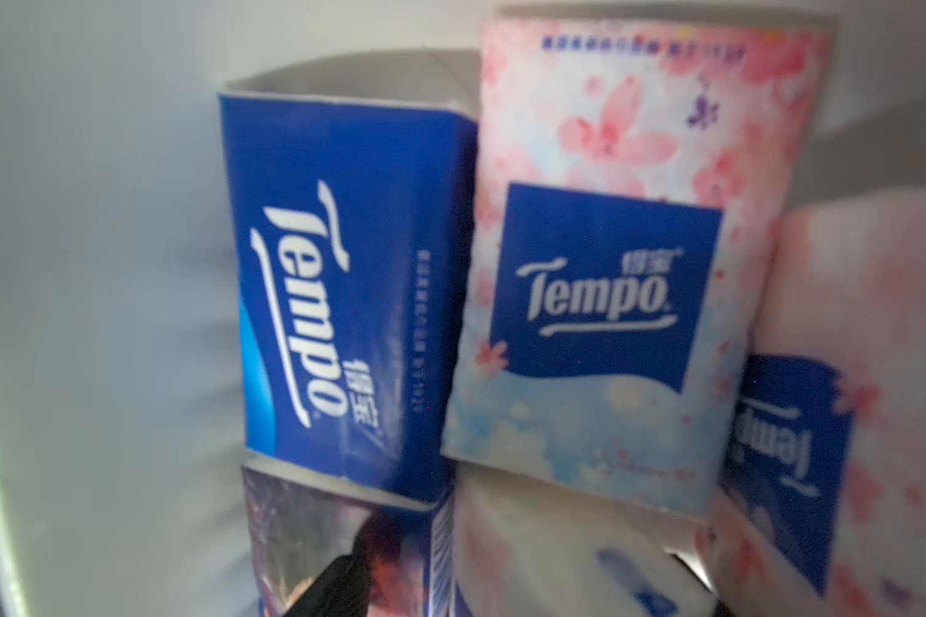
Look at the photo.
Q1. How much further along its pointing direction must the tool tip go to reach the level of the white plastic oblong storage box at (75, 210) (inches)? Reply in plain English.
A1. Close to 0.2 inches.

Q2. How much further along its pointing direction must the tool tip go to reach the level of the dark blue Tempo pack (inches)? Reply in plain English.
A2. Close to 0.2 inches.

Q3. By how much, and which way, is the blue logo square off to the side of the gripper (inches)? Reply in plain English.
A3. Just about 0.6 inches right.

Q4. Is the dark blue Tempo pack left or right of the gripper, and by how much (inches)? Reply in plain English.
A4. Should be 1.1 inches left.

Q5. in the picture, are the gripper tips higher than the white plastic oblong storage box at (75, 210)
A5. No.

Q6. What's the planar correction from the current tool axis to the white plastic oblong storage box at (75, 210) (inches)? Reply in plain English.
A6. The gripper should go 2.7 inches left and 2.9 inches up.

